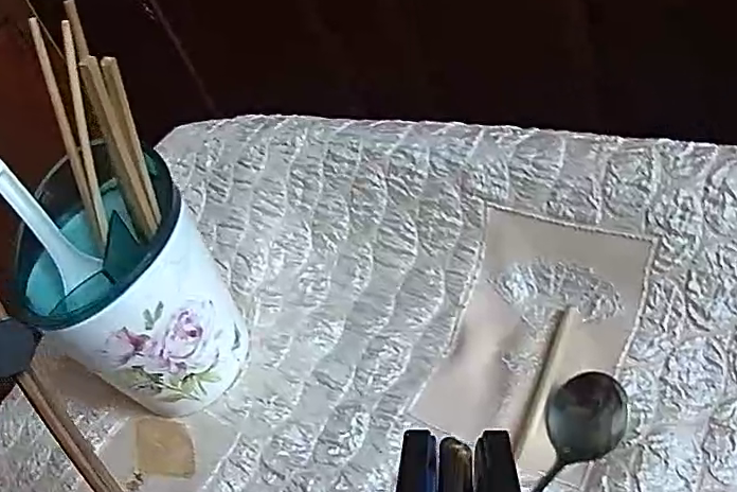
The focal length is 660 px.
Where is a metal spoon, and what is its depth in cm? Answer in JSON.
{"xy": [590, 407], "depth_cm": 28.6}
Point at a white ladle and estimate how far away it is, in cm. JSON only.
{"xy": [72, 264], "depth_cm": 34.6}
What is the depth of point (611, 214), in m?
0.334
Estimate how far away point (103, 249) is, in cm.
37.2
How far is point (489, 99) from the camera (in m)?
0.931
